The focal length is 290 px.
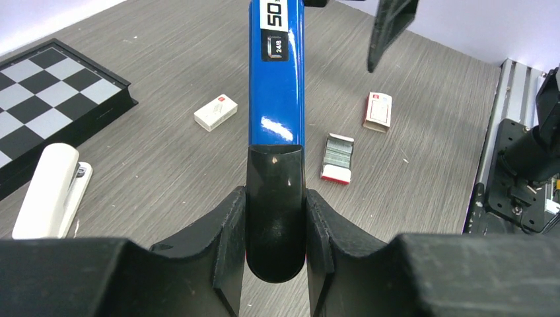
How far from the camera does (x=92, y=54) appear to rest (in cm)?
46.3

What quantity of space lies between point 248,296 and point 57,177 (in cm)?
22.8

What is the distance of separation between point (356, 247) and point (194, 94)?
41.6 cm

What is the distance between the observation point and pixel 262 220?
0.412ft

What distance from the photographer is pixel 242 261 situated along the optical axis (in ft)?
0.417

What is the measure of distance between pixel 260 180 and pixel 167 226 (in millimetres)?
233

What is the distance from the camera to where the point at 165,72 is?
1.507ft

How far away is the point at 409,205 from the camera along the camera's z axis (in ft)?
1.205

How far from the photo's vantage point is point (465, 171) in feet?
1.351

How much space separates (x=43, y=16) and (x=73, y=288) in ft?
2.127

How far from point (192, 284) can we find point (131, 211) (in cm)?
30.9

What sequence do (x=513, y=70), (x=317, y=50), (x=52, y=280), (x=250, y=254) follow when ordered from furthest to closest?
(x=513, y=70) → (x=317, y=50) → (x=250, y=254) → (x=52, y=280)

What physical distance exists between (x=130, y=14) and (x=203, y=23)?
5.45 inches

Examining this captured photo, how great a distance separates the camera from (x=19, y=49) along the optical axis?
1.494ft

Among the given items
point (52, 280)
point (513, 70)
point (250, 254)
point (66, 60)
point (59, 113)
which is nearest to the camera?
point (52, 280)

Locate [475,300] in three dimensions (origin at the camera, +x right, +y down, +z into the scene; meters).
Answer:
(0.020, 0.015, 0.030)

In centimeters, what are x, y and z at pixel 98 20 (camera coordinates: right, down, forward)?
(-33.2, -25.6, 51.7)

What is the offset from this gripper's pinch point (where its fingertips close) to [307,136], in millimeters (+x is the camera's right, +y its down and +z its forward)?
(43, -53, 266)

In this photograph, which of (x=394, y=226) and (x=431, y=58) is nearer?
(x=394, y=226)

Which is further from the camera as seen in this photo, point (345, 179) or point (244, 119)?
point (244, 119)

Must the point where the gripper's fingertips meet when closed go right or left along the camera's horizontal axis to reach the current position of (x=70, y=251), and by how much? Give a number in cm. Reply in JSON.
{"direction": "left", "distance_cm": 2.2}

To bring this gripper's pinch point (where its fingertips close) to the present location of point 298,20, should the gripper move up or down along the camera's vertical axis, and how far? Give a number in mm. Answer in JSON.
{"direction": "up", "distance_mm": 87}

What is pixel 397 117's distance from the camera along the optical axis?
0.460 metres

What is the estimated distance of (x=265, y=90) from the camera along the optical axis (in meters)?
0.136

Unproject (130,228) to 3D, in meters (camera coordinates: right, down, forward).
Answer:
(-0.164, 0.075, 0.311)

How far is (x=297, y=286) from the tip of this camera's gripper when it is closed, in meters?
0.187
